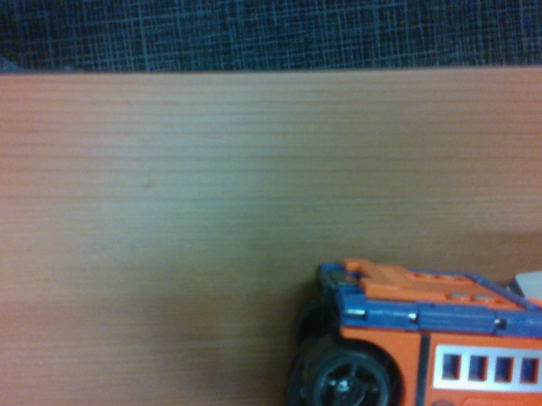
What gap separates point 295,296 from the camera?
18.7 cm

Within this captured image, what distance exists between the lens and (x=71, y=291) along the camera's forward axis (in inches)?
7.31

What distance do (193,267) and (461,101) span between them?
0.11 m

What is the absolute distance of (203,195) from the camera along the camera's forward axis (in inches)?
7.22

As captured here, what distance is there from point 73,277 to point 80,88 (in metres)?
0.07

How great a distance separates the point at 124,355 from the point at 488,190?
0.14 metres

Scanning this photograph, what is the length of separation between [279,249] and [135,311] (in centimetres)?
5.7

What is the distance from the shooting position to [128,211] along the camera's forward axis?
0.18 m

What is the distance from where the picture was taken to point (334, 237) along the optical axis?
18.5cm

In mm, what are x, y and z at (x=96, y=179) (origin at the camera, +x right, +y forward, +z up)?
(-62, 182, 7)

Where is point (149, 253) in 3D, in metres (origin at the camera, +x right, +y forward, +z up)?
(-0.044, 0.185, -0.020)

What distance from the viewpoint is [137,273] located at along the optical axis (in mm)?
186

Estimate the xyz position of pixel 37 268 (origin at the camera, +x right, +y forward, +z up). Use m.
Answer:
(-0.084, 0.185, -0.025)

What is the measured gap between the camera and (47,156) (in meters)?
0.18

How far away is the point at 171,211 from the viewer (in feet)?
0.60

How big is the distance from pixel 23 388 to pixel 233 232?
0.10 m

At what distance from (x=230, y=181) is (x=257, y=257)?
0.096 feet

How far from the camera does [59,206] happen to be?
183 mm
